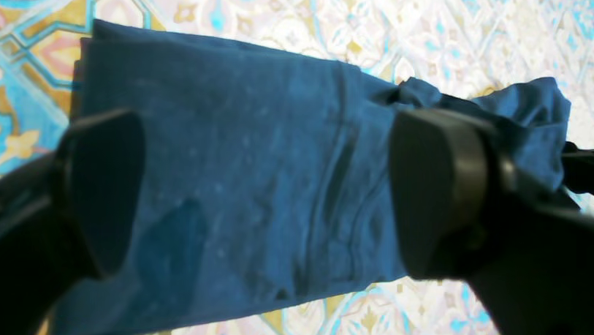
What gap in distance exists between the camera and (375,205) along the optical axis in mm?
296

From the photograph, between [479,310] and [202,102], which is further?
[479,310]

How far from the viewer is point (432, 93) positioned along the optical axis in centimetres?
34.8

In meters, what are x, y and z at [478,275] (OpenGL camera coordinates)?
(0.036, -0.021, -0.080)

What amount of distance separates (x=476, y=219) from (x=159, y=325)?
0.641 feet

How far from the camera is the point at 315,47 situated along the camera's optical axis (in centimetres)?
30.9

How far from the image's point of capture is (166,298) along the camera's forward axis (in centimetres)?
21.8

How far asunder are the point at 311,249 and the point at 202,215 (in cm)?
7.9

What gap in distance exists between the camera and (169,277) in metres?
0.22

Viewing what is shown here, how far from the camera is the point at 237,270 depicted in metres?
0.24

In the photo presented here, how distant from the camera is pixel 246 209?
0.796 feet

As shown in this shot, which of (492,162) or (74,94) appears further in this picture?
(74,94)

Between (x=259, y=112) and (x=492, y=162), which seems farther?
(x=259, y=112)

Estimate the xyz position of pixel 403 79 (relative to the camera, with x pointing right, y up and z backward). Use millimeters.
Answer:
(96, 80, -363)

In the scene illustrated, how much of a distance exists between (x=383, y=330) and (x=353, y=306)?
0.126 ft

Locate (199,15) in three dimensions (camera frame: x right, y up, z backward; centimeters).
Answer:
(-6.4, 10.0, -25.6)

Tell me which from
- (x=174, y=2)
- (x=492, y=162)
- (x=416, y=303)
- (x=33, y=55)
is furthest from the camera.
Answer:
(x=416, y=303)

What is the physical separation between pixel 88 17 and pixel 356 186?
0.20m

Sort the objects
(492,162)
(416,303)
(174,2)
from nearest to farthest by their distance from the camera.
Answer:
(492,162) < (174,2) < (416,303)

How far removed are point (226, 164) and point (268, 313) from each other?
0.336 feet

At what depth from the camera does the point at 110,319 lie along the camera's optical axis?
0.20 metres

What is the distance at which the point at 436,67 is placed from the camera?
395mm

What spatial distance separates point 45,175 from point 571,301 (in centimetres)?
9.0
